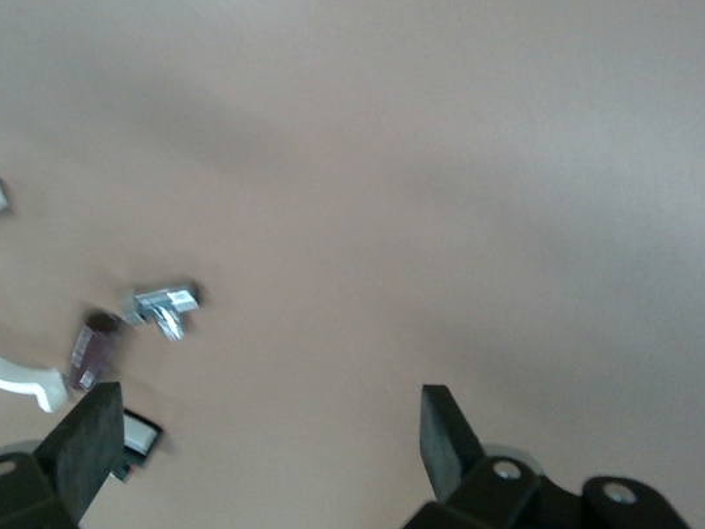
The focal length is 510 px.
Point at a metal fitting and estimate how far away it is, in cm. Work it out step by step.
Pixel: (163, 306)
Edges: (160, 289), (165, 335)
Size in pixels = sqrt((165 - 160)^2 + (335 - 289)^2) = 46 px
Physical size ≈ 3.7 cm
Depth = focal length * physical size / size in pixels = 510 * 3.7 / 46 = 41.0 cm
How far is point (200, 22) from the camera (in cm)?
33.9
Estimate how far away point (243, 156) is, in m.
0.360
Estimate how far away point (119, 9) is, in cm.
34.5
